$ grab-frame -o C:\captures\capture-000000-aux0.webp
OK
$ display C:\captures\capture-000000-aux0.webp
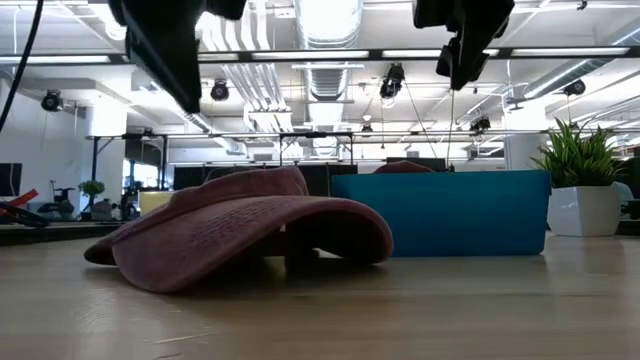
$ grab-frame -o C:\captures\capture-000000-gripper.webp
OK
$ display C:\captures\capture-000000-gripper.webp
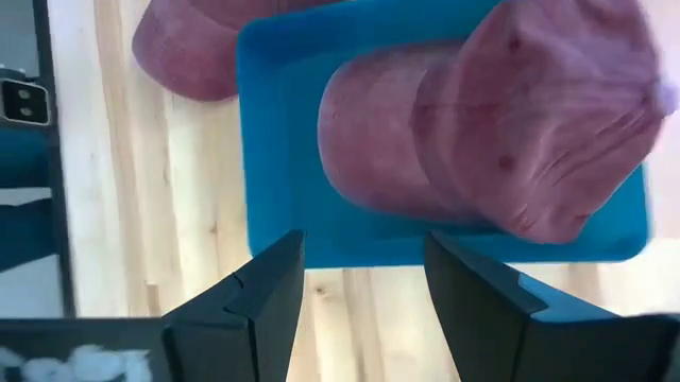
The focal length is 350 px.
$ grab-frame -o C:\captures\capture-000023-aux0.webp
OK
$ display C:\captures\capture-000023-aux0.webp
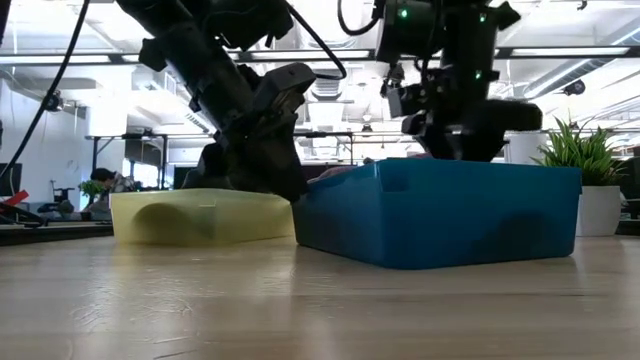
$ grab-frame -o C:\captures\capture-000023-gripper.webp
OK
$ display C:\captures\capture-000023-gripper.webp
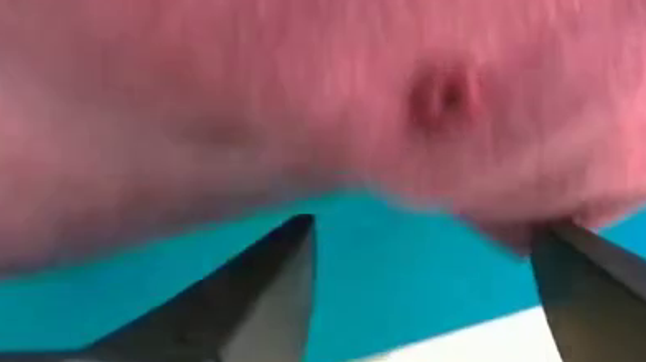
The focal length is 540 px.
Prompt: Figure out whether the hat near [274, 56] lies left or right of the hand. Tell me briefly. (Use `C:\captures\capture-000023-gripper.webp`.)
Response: Horizontally, the hat near [274, 56] is offset from the gripper to the left.

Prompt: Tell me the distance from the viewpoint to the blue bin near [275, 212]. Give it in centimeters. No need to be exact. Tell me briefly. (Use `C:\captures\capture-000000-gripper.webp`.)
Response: The blue bin near [275, 212] has a depth from the camera of 30 centimetres.

